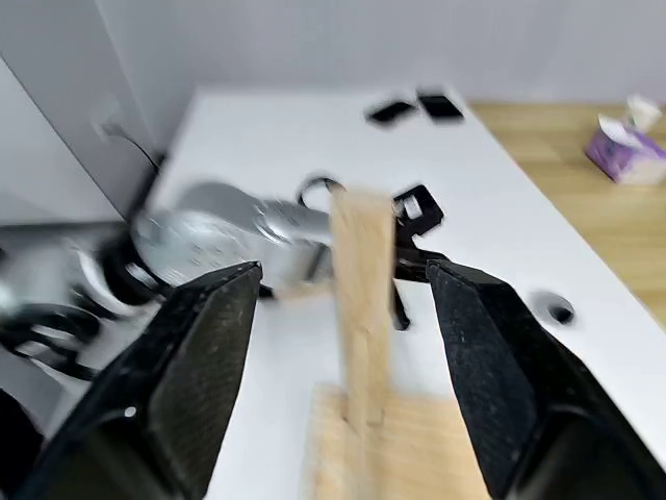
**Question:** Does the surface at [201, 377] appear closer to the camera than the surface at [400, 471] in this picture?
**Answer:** Yep

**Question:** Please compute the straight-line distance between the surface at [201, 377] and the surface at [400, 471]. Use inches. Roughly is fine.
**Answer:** 11 inches

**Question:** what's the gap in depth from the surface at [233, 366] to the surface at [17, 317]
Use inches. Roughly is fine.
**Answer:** 6 inches

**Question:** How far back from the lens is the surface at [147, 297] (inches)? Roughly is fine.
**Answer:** 10 inches

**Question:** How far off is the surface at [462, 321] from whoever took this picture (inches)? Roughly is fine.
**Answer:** 3 inches

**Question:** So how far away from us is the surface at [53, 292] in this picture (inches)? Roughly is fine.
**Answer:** 9 inches

